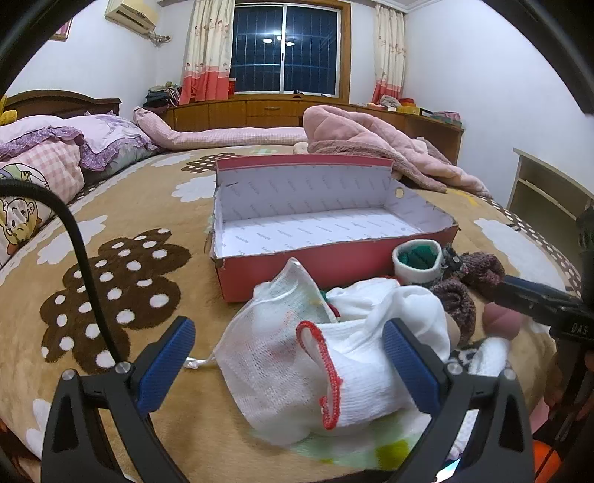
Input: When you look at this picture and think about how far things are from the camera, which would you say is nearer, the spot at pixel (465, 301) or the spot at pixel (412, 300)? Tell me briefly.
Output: The spot at pixel (412, 300) is the nearer one.
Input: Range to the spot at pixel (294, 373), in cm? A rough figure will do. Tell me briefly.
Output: Around 10 cm.
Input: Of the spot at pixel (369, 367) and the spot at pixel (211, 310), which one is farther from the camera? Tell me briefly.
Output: That's the spot at pixel (211, 310).
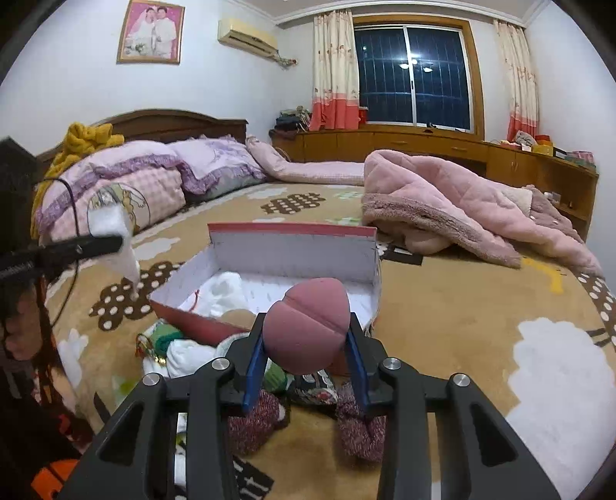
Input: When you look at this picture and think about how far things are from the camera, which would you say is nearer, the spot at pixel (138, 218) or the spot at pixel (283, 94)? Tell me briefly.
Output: The spot at pixel (138, 218) is the nearer one.
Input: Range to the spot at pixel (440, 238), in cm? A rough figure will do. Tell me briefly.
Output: Around 38 cm.
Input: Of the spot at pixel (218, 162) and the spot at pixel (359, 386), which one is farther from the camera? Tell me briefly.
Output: That's the spot at pixel (218, 162).
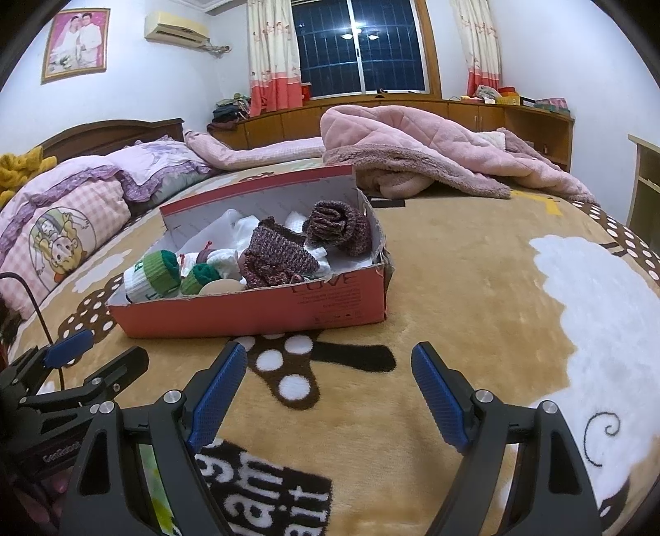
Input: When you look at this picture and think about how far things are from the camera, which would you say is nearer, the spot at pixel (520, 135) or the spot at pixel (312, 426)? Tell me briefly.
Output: The spot at pixel (312, 426) is the nearer one.
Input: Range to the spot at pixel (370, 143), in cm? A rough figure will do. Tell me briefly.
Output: Around 40 cm.
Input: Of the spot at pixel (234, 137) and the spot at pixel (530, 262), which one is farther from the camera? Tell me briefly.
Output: That's the spot at pixel (234, 137).
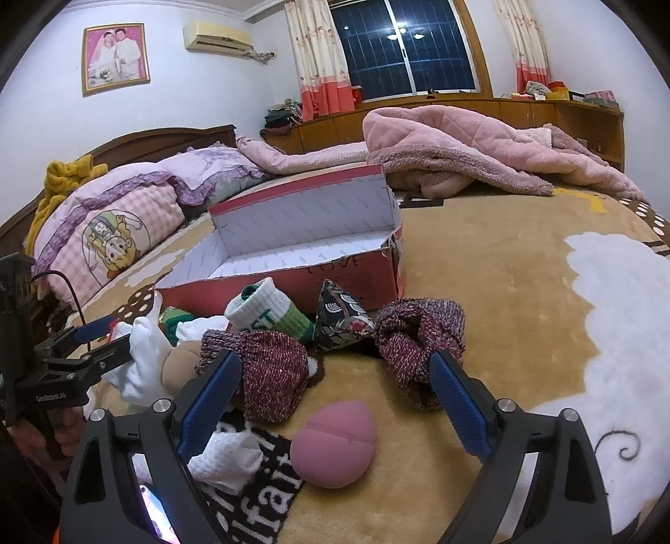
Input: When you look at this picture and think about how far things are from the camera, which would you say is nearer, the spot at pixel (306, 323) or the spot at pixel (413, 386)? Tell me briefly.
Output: The spot at pixel (413, 386) is the nearer one.
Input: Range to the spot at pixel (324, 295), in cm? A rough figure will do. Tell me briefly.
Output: Around 18 cm.
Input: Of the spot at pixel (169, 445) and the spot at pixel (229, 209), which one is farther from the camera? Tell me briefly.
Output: That's the spot at pixel (229, 209).
